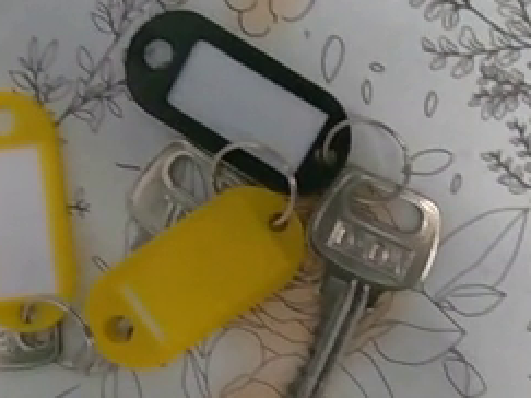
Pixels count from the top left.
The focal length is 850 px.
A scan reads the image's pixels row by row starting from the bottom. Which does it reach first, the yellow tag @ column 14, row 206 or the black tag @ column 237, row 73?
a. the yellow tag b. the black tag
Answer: a
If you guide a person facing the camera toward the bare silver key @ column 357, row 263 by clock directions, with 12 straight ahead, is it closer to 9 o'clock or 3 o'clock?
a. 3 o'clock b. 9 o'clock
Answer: b
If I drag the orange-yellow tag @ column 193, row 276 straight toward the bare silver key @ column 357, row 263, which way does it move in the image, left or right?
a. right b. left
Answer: a
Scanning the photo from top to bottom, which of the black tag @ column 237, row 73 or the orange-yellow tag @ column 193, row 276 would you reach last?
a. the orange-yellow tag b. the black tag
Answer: a
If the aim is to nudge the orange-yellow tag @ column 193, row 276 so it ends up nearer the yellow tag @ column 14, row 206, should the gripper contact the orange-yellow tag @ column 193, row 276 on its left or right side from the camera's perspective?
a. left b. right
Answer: b
